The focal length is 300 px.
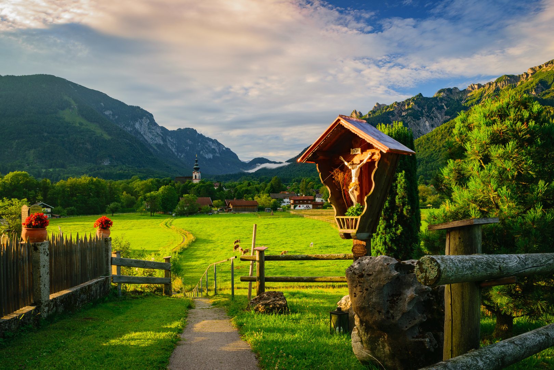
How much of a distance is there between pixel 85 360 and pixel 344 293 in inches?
338

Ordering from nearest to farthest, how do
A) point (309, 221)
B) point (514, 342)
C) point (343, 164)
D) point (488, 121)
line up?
point (514, 342)
point (488, 121)
point (343, 164)
point (309, 221)

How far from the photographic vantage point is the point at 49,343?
4.88 m

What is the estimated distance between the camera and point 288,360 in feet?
14.1

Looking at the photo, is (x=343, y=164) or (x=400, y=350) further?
(x=343, y=164)

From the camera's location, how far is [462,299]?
9.07ft

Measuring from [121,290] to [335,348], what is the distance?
825cm

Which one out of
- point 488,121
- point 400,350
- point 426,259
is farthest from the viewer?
point 488,121

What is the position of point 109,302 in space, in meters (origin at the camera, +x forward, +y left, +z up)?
(8.57, 4.86, -3.40)

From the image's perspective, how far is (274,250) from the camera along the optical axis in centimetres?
3103

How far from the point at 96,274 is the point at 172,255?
16371 mm

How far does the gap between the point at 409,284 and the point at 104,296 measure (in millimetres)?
8653

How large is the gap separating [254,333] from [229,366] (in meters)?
1.14

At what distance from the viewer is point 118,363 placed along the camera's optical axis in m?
4.20

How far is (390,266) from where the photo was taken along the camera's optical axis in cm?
379

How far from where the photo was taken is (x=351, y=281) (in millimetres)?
4039

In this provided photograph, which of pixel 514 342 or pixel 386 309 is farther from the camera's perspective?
pixel 386 309

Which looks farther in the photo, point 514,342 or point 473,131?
point 473,131

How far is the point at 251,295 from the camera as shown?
8.86 metres

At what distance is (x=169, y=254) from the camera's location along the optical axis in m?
24.9

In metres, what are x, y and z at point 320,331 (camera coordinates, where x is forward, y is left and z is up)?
(5.39, -0.79, -2.68)

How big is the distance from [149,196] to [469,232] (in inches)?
3203

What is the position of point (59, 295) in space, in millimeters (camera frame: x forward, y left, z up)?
(6488, 4781, -2430)
